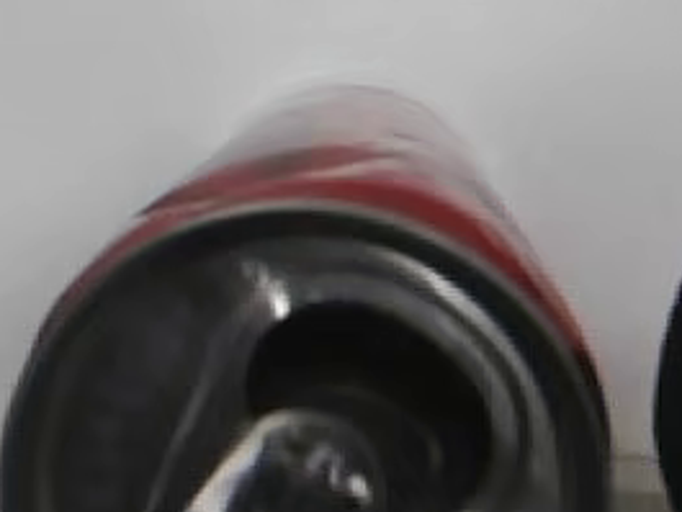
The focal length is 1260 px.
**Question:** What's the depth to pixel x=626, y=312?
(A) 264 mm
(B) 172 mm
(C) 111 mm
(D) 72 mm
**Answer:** (A) 264 mm

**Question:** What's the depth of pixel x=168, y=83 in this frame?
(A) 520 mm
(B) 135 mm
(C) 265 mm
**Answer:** (C) 265 mm

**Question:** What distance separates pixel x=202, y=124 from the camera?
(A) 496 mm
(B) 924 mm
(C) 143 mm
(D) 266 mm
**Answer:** (D) 266 mm

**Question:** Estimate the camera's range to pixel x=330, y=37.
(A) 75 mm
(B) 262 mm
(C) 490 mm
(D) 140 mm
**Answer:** (B) 262 mm

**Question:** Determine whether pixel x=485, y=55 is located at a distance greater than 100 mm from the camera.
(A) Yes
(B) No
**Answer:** (A) Yes

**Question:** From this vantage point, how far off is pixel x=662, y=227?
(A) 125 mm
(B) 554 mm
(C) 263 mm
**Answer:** (C) 263 mm

